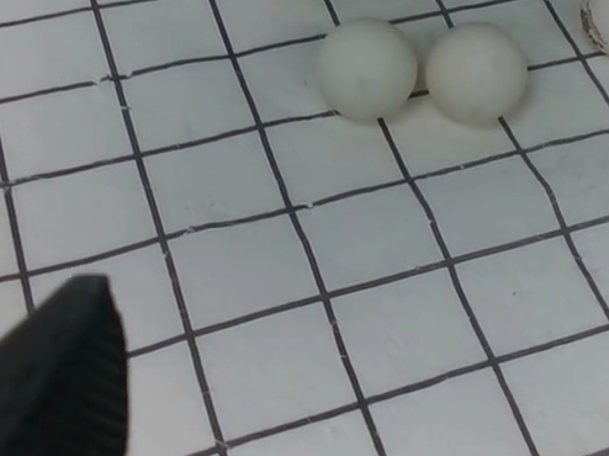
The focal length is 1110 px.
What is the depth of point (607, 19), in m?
0.462
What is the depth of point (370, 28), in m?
0.434
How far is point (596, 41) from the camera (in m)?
0.472
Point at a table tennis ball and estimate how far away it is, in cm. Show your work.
Position in the image: (475, 70)
Edge pixels: (438, 107), (513, 40)
Apparent span = sqrt((513 - 438)**2 + (107 - 40)**2) = 101 px
Physical span ~ 4.0 cm
Distance = focal length * physical span / apparent span = 1110 * 4.0 / 101 = 44.0 cm
